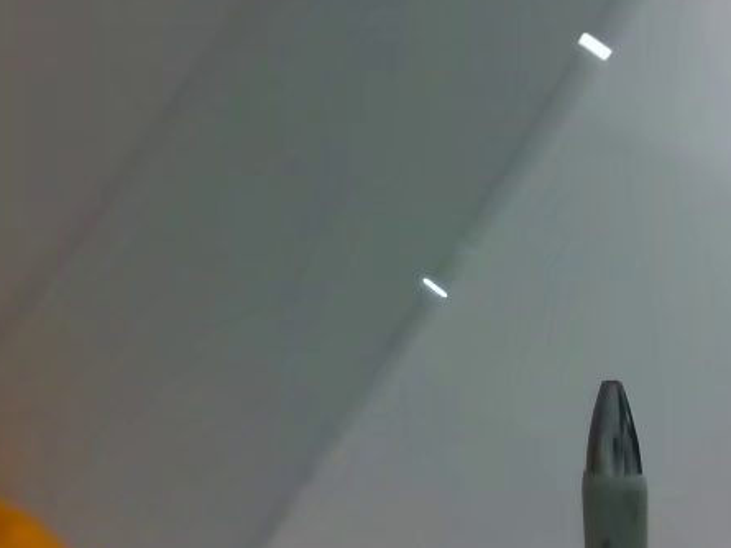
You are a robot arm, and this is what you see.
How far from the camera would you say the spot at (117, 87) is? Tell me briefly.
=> Depth: 19.4 inches.
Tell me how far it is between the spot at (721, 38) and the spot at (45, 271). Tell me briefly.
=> They're about 26.7 inches apart.
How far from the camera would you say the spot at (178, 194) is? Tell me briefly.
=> It's roughly 22.2 inches from the lens.
